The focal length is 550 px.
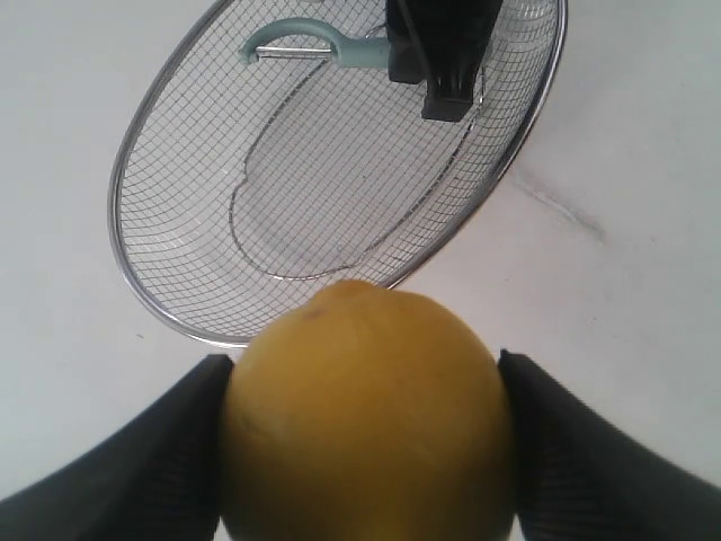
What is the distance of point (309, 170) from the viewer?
384 mm

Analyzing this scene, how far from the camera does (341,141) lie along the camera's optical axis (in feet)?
1.262

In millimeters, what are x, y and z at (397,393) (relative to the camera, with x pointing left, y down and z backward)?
(-6, 24, -89)

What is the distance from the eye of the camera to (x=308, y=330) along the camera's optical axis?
0.099 m

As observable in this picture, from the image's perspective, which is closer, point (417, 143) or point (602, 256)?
point (602, 256)

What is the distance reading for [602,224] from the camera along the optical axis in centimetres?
32.6

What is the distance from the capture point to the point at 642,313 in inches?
11.99

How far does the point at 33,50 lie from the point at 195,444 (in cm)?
52.2

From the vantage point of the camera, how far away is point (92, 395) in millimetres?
369

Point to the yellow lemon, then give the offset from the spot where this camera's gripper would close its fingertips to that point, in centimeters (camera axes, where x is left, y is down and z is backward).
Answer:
(367, 417), offset (0.0, -0.5, 3.2)

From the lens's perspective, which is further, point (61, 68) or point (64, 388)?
point (61, 68)

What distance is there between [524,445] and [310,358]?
0.041 metres

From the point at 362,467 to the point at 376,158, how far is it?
0.304 m

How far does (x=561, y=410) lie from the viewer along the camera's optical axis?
3.56 inches

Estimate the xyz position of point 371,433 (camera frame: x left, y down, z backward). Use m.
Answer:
(-0.002, 0.029, -0.087)

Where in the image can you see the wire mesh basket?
(158, 147)

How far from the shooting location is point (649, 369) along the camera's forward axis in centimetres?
29.5

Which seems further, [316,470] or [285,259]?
[285,259]

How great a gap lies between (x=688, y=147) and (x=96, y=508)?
0.357 metres
